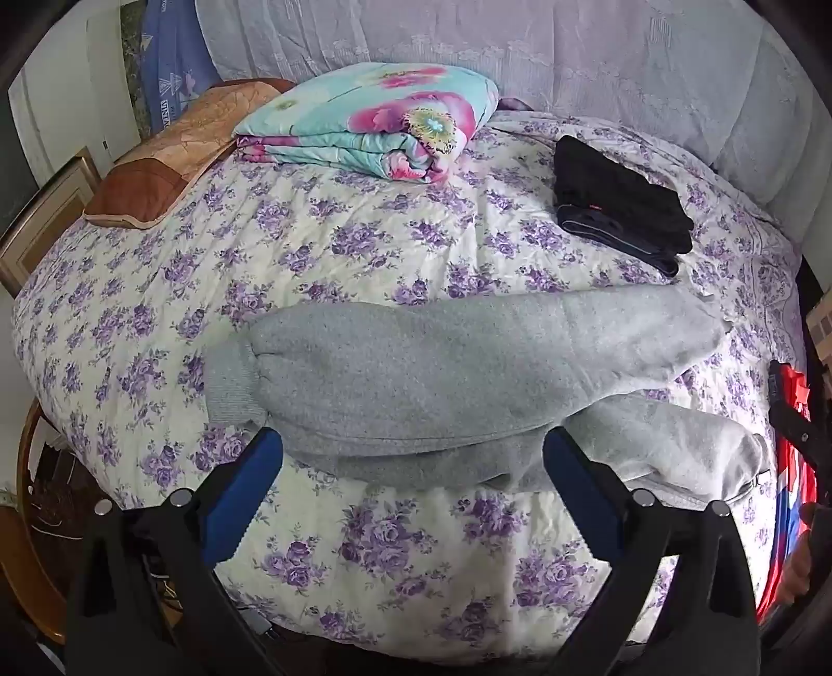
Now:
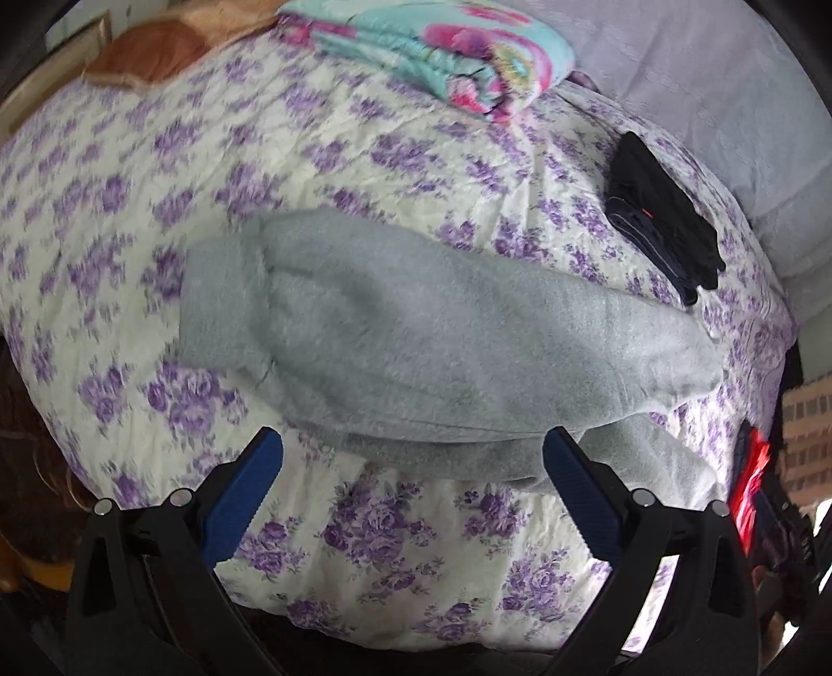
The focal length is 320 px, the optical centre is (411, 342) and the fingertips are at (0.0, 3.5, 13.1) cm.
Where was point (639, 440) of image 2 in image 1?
[623, 419]
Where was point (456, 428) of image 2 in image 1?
[410, 440]
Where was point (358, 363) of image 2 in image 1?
[324, 405]
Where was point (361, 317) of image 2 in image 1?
[319, 373]
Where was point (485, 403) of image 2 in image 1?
[431, 417]
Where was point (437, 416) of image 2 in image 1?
[390, 433]
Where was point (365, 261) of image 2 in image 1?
[318, 333]
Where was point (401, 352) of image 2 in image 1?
[353, 392]
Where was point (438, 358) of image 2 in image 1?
[383, 391]
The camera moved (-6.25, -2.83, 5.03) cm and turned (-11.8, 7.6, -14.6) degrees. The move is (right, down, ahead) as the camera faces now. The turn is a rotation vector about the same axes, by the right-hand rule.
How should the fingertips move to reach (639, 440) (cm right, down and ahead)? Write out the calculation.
Match in image 1: (623, 419)
Lens distortion: too large to triangulate
Depth by eye ≈ 21.7 cm
Right of the camera ≈ 19.8 cm
Down from the camera ≈ 8.6 cm
From the fingertips = (right, down, depth) - fingertips = (19.8, 8.6, 21.7) - (0.0, 3.5, 13.1) = (19.8, 5.1, 8.6) cm
Would closing now pinch that exact spot? no
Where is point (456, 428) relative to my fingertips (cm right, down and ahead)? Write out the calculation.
Match in image 1: (410, 440)
Lens distortion: small
Corrected for the turn = (410, 440) rotated by (11.8, -7.6, 14.6) degrees = (353, 364)
Parallax in x = 353 - 456 = -103 px
Pixels from centre = 353 - 411 = -58 px
Depth = (focal length * move right - pixels from centre * move ahead) / parallax = (320 * (-6.25) - (-58) * 5.03) / (-103) = (-2000 - (-291.74)) / (-103) = -1708.26 / (-103) = 16.6 cm
Right of the camera ≈ 2.4 cm
Down from the camera ≈ 4.6 cm
From the fingertips = (right, down, depth) - fingertips = (2.4, 4.6, 16.6) - (0.0, 3.5, 13.1) = (2.4, 1.1, 3.5) cm
Would closing now pinch that exact spot? no
